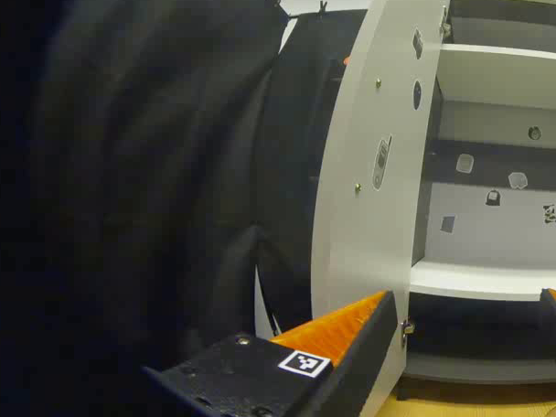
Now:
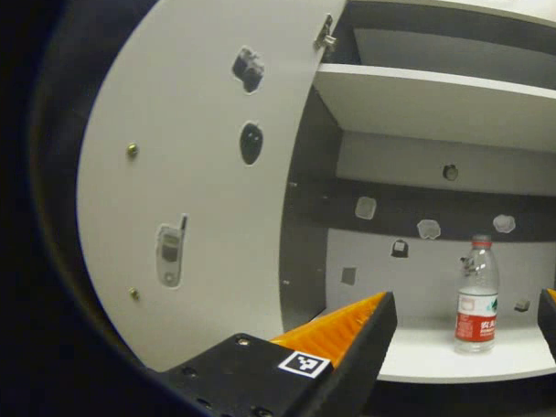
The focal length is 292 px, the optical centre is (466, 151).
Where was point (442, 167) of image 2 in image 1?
[527, 129]
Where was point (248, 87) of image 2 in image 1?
[417, 55]
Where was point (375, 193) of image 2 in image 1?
[472, 151]
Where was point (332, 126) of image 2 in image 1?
[438, 96]
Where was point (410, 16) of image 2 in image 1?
[500, 7]
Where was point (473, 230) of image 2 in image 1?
[554, 182]
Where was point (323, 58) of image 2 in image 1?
[443, 39]
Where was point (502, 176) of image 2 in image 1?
out of view
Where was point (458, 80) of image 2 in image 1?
[548, 55]
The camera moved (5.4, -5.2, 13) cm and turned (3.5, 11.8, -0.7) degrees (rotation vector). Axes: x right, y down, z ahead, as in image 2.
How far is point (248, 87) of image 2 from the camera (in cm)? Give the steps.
Match in image 1: (417, 55)
Lens distortion: too large to triangulate
Estimated depth ≈ 19.2 cm
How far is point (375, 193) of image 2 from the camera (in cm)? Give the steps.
Match in image 1: (472, 151)
Lens distortion: too large to triangulate
Estimated depth ≈ 55.3 cm
